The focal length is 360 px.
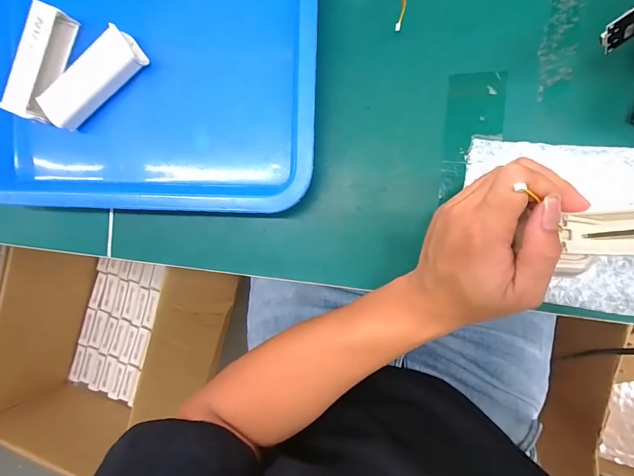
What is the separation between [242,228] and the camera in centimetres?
33.4

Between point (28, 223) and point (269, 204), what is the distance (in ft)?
0.965

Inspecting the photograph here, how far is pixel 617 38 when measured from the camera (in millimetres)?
213

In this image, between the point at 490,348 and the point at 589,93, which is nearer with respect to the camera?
the point at 589,93

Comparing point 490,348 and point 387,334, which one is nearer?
point 387,334

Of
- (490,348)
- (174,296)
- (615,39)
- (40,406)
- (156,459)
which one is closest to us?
(615,39)

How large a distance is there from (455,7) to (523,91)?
86mm

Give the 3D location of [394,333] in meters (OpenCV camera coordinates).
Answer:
(0.060, 0.073, 0.273)

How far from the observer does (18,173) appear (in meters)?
0.357

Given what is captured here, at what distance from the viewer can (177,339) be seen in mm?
738

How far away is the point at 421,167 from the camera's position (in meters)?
0.301

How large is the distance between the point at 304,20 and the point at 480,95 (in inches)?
6.04

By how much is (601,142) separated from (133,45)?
40.2cm

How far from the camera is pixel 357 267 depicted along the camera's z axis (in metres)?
0.316

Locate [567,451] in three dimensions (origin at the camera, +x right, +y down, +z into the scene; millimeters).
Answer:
(402, 342, 571)

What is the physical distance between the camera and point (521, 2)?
27.9 centimetres

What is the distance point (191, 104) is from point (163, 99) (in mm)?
31

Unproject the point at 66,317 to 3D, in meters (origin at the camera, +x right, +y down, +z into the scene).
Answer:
(-0.640, 0.202, 0.911)

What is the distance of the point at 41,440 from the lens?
39.25 inches

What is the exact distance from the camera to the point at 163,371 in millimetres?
730

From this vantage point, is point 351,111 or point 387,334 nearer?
point 387,334

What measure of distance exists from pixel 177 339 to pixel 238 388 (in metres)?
0.497

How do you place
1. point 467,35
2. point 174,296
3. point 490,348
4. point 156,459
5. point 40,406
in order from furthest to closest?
point 40,406 → point 174,296 → point 490,348 → point 467,35 → point 156,459
